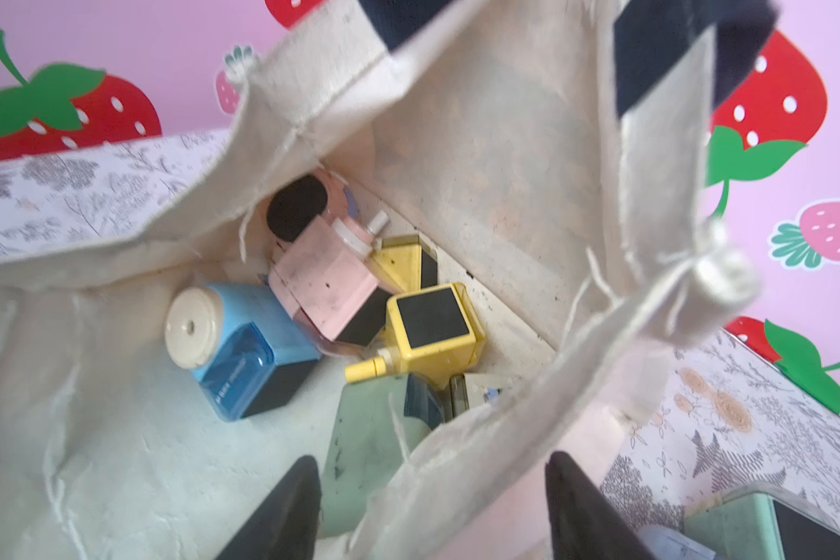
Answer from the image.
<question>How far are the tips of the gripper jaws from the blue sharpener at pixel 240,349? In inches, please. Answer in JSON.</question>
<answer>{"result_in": 7.0}</answer>
